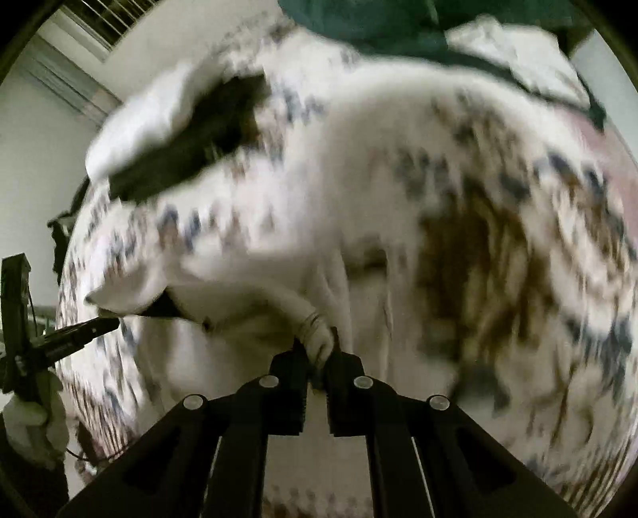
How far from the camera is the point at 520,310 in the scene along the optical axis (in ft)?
0.54

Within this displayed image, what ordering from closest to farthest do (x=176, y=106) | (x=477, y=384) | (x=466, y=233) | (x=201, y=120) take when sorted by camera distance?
(x=477, y=384) < (x=466, y=233) < (x=176, y=106) < (x=201, y=120)

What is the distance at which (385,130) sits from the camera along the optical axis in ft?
0.88

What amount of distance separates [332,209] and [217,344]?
180 millimetres

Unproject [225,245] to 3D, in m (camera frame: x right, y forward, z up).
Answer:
(-0.117, 0.301, 0.034)

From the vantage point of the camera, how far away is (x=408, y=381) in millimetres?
188

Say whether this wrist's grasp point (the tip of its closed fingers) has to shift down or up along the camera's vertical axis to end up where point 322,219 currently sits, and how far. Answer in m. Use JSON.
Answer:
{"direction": "up", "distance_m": 0.093}

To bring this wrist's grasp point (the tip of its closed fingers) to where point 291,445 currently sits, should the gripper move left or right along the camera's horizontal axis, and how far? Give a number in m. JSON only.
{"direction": "left", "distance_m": 0.024}

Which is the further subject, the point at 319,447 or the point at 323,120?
the point at 323,120

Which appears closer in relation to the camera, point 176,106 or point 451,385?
point 451,385

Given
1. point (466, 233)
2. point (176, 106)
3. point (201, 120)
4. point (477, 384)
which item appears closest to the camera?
point (477, 384)

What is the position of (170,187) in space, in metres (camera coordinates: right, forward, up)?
(-0.265, 0.371, 0.153)

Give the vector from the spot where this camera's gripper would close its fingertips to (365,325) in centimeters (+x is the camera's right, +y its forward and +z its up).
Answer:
(4.2, 8.5, -1.1)

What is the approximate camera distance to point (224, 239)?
1.005ft

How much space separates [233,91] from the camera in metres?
0.32

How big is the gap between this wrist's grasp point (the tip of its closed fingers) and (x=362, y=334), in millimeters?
94

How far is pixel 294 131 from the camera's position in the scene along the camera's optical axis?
1.045ft

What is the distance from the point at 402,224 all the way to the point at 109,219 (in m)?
0.70

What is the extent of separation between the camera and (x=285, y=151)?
31.1cm

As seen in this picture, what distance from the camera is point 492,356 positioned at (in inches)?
6.52

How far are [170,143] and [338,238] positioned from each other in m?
0.30

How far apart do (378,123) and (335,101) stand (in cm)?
9.4

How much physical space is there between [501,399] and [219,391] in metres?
0.26

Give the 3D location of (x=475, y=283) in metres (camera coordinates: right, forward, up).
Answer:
(0.140, 0.187, -0.010)

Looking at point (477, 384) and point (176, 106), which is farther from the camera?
point (176, 106)

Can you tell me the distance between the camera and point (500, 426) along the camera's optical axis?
144mm

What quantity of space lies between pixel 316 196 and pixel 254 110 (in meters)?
0.26
